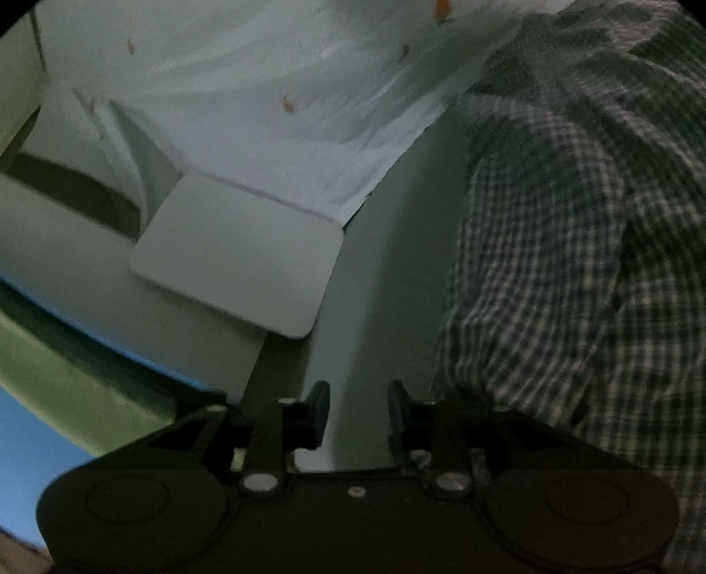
(1) Range to point (89, 404)? I need it in inches. Roughly is fine. Just the number.
Solution: 21
(2) What is the distance between point (145, 315) and point (235, 197), measured point to point? I need it in inches. Roughly is fine. Just the number.
Solution: 17
(3) Does point (345, 75) appear closer to the camera than point (235, 197) in this picture? Yes or no?
Solution: Yes.
(4) Tell me how far into the scene point (145, 315) sits, measured from the camera. I need it in inches. Roughly is fine. Just the number.
Solution: 30
(5) How far away from the viewer does point (305, 181) sit? I need it in inches. Roughly is fine. Just the number.
Solution: 34
